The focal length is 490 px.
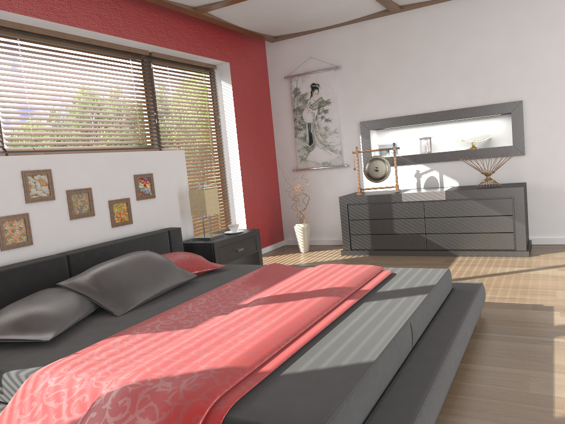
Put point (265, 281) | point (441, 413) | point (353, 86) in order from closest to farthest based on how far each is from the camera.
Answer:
point (441, 413)
point (265, 281)
point (353, 86)

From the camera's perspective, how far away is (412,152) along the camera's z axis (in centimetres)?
539

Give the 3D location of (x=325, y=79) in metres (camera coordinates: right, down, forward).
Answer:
(0.48, -1.49, 5.48)

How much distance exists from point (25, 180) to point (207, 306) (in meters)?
1.49

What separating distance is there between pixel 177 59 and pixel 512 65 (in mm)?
3156

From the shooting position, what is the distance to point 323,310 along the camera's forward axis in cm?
213

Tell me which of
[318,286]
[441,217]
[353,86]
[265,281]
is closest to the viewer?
[318,286]

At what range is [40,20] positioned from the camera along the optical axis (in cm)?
326

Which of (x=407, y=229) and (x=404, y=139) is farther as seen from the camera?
(x=404, y=139)

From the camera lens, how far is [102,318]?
8.10 feet

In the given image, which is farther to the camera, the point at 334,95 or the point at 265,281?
the point at 334,95

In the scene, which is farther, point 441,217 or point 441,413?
point 441,217

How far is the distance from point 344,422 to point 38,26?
131 inches

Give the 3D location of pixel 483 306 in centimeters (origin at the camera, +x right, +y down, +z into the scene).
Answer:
(116, 55, 284)

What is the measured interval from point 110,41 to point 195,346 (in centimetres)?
302

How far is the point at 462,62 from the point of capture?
4.79 meters

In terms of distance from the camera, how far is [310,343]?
6.12 ft

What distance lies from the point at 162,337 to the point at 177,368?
1.38 ft

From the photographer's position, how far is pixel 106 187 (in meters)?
3.55

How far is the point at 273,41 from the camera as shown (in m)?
5.46

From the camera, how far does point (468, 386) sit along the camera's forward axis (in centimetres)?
205

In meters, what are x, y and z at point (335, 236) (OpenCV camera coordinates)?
(0.62, 0.28, 5.69)

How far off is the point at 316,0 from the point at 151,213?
226 cm
